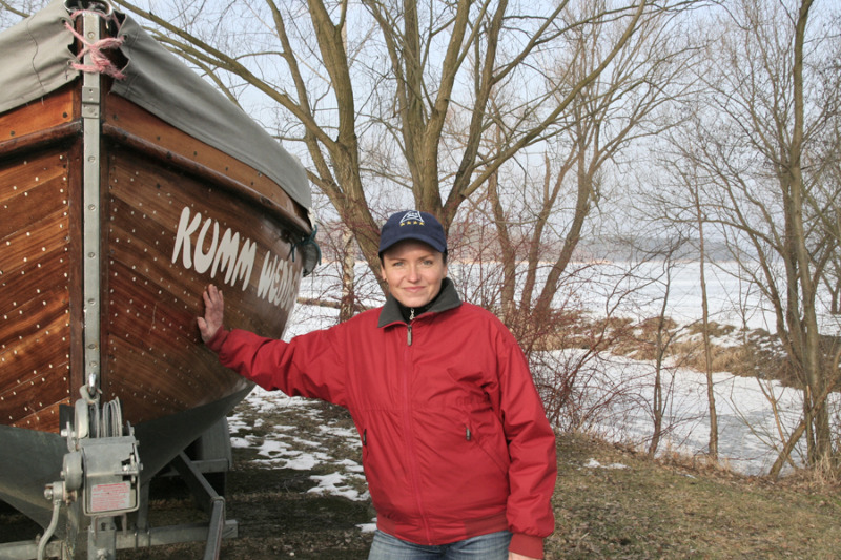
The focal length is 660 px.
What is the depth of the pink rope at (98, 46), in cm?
193.2
